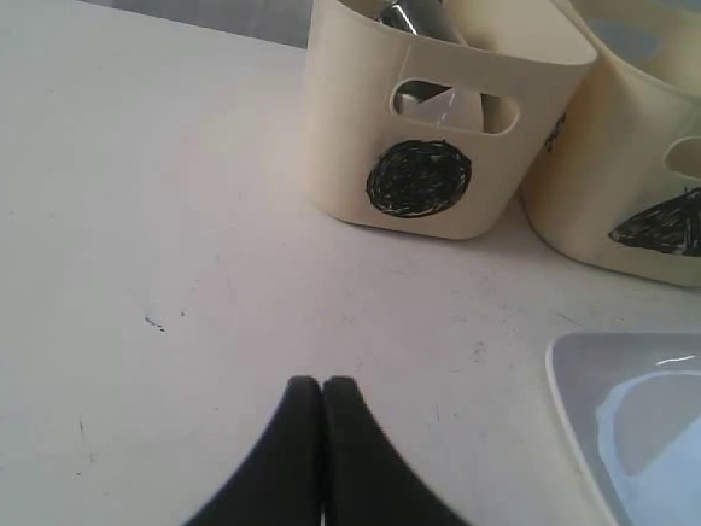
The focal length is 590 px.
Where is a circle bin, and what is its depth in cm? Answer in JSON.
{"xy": [383, 168], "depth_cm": 38.0}
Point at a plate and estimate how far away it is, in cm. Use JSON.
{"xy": [624, 387], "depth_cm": 35.0}
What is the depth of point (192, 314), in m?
0.320
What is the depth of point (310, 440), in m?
0.090
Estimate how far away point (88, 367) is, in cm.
27.8
